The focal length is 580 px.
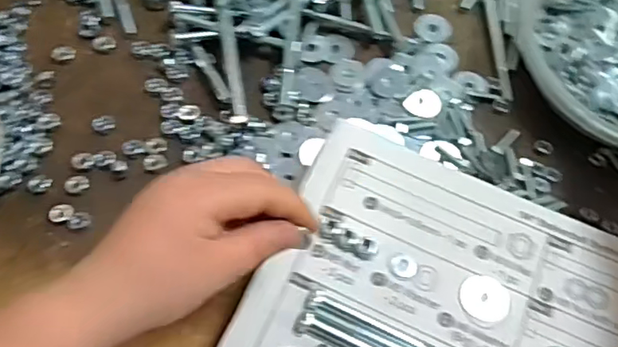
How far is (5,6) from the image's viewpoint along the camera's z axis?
1.567ft

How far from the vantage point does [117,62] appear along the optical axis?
46.8cm

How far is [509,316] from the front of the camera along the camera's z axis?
365 millimetres

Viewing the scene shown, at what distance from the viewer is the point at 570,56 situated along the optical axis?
0.43 meters

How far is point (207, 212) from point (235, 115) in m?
0.18

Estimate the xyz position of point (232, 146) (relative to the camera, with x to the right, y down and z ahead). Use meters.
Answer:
(-0.057, -0.020, 0.432)

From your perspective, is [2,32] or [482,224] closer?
[482,224]

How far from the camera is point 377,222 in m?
0.39

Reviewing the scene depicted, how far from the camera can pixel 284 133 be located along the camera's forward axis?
0.44 m

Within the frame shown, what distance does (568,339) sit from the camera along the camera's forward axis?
36.0cm

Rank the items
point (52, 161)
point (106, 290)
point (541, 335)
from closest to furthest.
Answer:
point (106, 290) → point (541, 335) → point (52, 161)

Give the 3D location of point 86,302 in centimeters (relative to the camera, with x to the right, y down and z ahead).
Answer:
(-9.8, 5.7, 25.5)

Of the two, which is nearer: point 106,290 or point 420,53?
point 106,290

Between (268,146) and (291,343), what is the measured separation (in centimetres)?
14.7

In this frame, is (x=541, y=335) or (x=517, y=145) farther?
(x=517, y=145)

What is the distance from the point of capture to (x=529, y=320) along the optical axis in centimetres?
36.6

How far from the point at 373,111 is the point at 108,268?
251mm

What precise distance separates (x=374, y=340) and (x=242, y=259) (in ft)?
0.41

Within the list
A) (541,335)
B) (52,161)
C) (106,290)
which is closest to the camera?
(106,290)

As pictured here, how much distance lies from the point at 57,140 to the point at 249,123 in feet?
0.47

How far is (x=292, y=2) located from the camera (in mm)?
463

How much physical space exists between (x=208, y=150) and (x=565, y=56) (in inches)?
10.86

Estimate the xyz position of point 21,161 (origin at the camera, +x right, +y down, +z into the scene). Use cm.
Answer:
(-21.1, -0.9, 42.6)
